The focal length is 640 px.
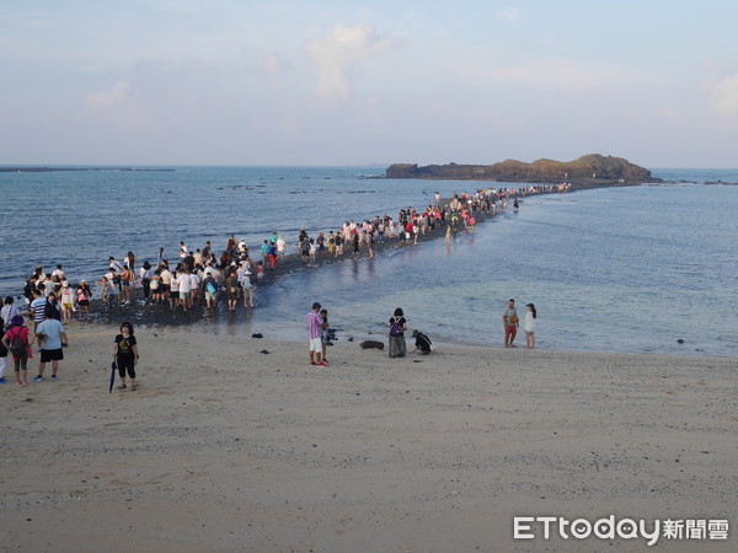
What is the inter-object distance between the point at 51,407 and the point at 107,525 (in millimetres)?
4229

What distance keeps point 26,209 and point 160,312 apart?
5465cm

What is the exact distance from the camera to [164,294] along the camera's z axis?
66.5 feet

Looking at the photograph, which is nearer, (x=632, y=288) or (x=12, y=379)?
(x=12, y=379)

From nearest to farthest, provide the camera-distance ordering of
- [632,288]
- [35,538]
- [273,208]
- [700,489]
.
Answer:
1. [35,538]
2. [700,489]
3. [632,288]
4. [273,208]

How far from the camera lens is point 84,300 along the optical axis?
18.2m

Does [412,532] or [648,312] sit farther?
[648,312]

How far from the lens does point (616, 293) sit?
79.7ft

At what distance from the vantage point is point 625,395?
11070 millimetres

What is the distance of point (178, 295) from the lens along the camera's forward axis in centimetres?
1992

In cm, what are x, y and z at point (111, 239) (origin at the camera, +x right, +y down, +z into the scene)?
(-1693, -246, 4206)

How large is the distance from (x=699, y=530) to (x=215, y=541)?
493 centimetres

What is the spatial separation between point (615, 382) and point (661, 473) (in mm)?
4343

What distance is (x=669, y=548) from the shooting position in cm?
634

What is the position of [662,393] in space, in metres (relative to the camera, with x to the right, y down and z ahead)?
(5.11, 2.05, 11.16)

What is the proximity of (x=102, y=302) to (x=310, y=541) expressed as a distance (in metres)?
16.5

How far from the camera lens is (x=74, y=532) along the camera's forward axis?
640cm

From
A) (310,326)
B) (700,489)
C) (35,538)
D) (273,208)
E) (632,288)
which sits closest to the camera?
(35,538)

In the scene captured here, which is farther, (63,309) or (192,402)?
(63,309)

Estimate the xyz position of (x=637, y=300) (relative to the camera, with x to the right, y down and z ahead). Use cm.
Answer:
(963, 86, 2294)

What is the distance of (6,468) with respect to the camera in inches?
305

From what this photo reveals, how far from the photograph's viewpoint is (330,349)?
15039 mm

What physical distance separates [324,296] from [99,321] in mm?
7622
